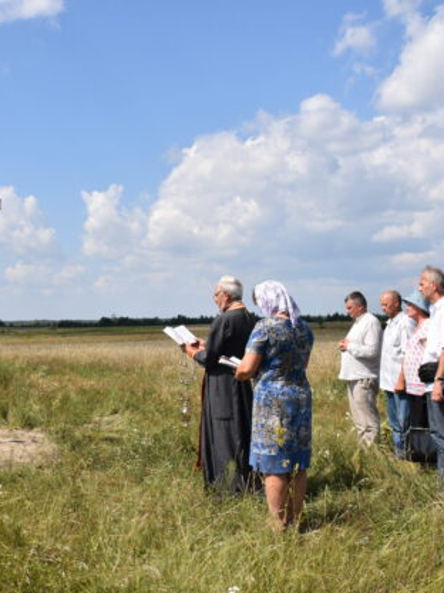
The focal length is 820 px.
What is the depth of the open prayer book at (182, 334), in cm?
675.0
